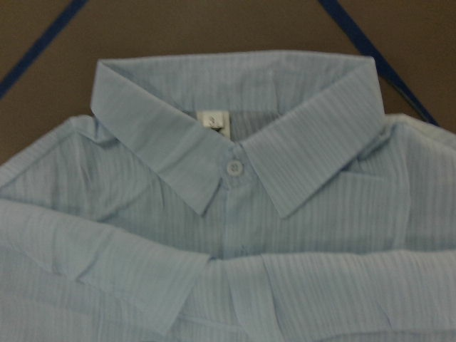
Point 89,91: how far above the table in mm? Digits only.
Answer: 0
